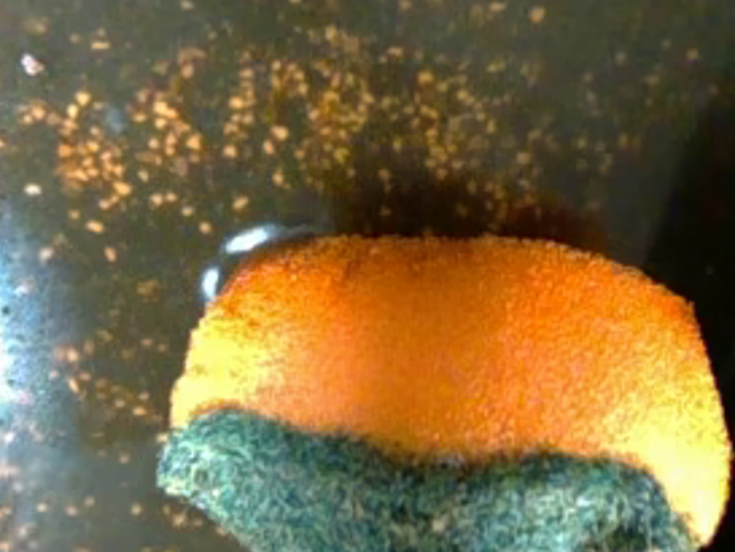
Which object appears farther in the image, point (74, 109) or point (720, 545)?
point (720, 545)

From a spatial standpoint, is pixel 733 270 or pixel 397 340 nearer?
pixel 397 340

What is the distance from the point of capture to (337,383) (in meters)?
0.076

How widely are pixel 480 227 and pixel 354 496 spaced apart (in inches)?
1.34

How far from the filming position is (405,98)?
0.086m

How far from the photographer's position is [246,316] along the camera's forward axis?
0.272 ft

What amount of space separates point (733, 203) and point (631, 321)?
0.026 metres

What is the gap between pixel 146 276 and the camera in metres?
0.090

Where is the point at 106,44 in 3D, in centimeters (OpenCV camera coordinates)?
(-2.3, -2.1, 8.1)

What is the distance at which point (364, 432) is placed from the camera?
0.074m

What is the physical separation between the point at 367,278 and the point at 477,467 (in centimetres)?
2.1

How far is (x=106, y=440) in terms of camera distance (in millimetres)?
98

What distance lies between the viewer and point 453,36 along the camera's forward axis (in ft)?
0.277

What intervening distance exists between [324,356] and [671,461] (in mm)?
32

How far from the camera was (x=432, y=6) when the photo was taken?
83 mm

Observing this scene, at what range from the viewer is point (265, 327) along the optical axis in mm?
81

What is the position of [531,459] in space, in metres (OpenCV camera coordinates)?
(0.014, 0.015, 0.072)

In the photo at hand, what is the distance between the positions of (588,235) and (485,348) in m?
0.026

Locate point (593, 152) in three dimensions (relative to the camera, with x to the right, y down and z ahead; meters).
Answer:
(0.024, -0.013, 0.091)

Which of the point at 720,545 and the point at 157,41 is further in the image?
the point at 720,545
